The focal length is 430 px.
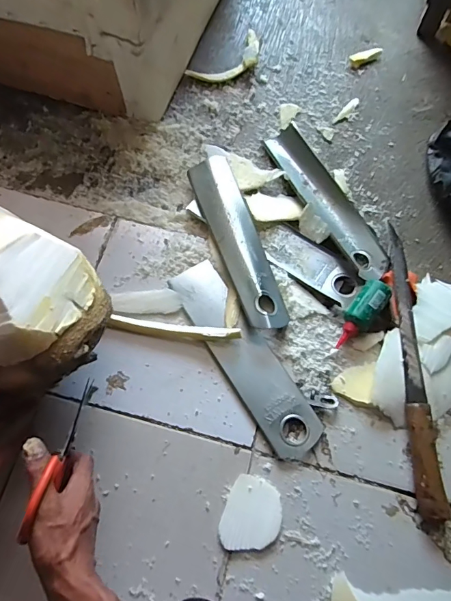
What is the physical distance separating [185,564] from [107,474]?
0.147 metres

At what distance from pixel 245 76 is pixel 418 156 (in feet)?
1.156

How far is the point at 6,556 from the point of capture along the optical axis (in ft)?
1.693

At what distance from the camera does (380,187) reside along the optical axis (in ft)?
2.433

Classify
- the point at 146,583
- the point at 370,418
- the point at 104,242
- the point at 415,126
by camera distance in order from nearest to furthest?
1. the point at 146,583
2. the point at 370,418
3. the point at 104,242
4. the point at 415,126

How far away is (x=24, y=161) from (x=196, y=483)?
591 millimetres

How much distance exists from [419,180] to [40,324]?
0.655 m

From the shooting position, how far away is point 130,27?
0.587 meters

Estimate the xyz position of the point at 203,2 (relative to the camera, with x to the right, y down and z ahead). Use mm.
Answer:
(-39, -541, 774)

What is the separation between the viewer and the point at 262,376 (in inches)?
23.60

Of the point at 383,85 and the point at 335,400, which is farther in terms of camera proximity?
the point at 383,85

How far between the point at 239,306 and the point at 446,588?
0.440 metres

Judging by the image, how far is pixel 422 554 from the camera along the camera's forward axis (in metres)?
0.540

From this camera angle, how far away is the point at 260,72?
0.814 meters

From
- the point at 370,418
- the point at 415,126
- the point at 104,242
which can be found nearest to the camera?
the point at 370,418

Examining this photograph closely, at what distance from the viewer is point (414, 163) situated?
75.4 cm

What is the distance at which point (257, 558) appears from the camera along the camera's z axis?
0.531m

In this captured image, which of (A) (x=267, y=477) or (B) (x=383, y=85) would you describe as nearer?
(A) (x=267, y=477)

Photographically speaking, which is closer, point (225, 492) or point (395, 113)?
point (225, 492)

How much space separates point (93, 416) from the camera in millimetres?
578

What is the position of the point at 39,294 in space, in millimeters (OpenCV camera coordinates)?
(-191, -6, 440)

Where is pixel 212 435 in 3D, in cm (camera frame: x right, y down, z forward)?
(-1.8, 18.3, 57.9)

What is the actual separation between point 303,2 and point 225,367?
787 millimetres
